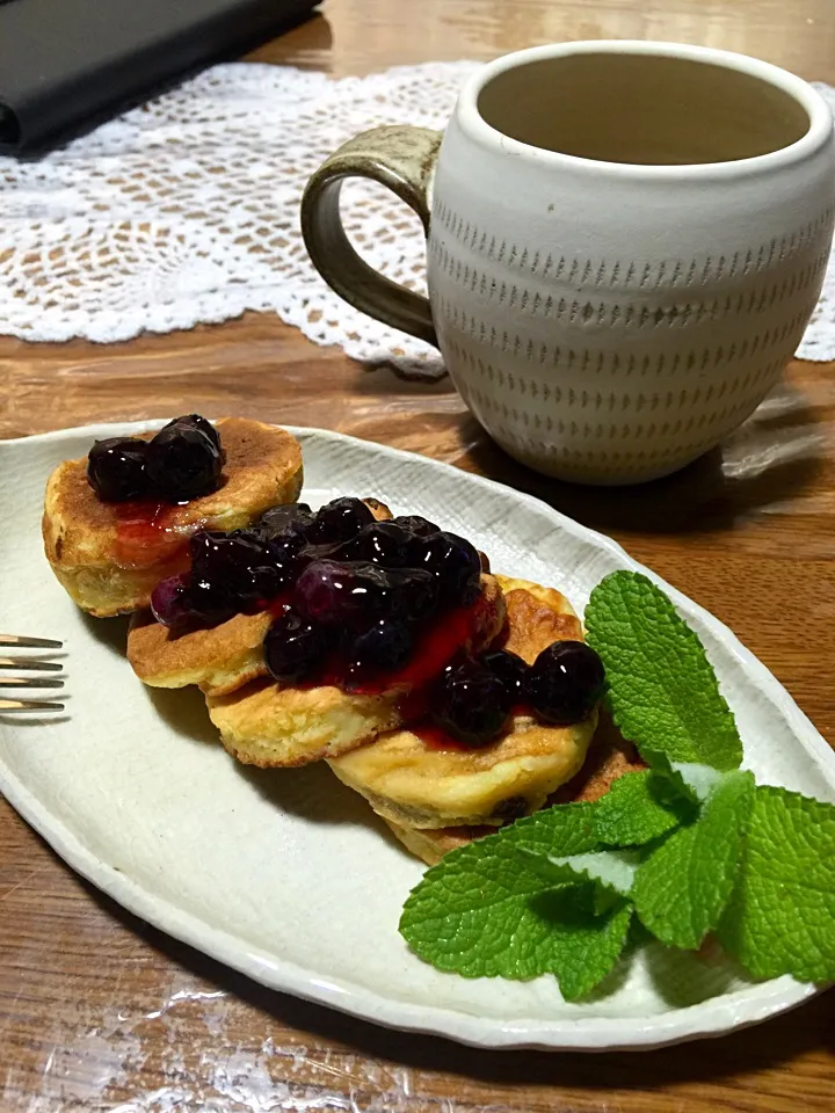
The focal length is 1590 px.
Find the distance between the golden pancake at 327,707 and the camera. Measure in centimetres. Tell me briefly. About 27.1 centimetres.
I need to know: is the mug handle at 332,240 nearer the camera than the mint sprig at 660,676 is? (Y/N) N
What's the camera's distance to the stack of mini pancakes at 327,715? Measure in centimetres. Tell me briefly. Estimated at 27.1 centimetres.
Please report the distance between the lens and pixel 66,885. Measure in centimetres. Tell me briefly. The depth is 27.4 centimetres.
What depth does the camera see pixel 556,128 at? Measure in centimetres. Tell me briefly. It's 36.6 centimetres away.
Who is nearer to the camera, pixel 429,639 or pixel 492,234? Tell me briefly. Pixel 429,639 is closer.
